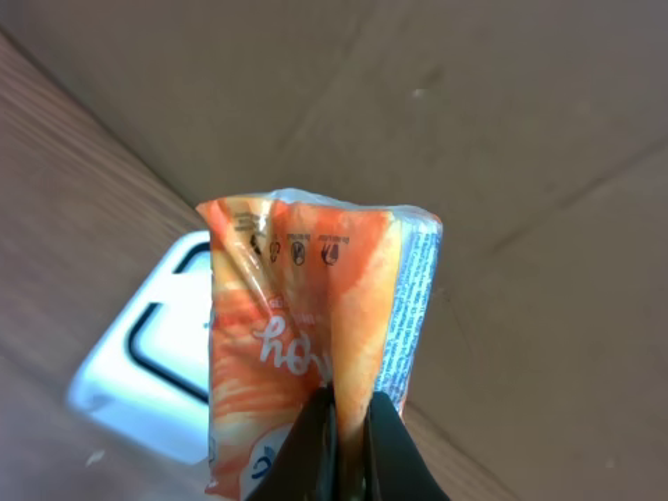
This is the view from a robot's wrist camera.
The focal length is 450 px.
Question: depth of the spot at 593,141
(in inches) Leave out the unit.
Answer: 8.5

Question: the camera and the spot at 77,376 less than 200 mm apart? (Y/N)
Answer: N

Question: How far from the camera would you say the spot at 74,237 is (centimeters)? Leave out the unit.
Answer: 34.6

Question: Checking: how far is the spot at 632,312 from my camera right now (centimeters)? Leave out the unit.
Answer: 25.4

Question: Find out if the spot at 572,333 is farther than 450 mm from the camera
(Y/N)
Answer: N

